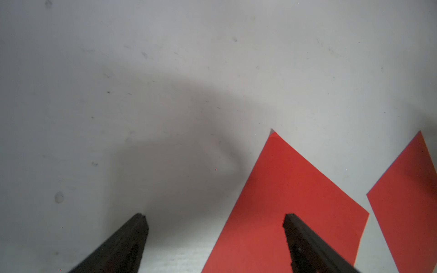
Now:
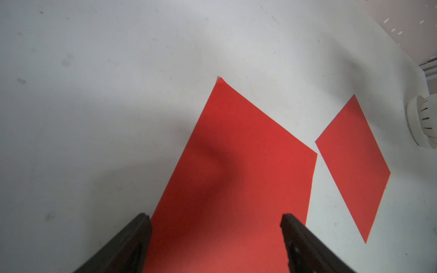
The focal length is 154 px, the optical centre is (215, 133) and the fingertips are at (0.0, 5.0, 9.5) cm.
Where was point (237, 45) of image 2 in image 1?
[289, 93]
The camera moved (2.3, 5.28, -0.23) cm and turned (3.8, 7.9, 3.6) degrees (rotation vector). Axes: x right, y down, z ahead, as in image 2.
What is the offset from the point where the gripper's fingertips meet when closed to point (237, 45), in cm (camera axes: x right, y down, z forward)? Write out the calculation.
In image 1: (289, 93)
Lens distortion: small
Corrected for the turn = (289, 93) rotated by (-3.8, -7.9, -3.6) degrees = (261, 102)
Parallax in y = 102 - 45 = 57 px
Pixels from centre = 102 - 133 = -31 px
Depth = (focal length * move down - pixels from centre * move ahead) / parallax = (154 * 5.28 - (-31) * (-0.23)) / 57 = (813.12 - 7.13) / 57 = 805.99 / 57 = 14.1 cm
Right of the camera ~ 2.0 cm
Down from the camera ~ -7.6 cm
From the fingertips = (right, down, depth) - fingertips = (2.0, -7.6, 14.1) - (0.0, 5.0, 9.5) = (2.0, -12.6, 4.6) cm
Is that point where the fingertips would close? no
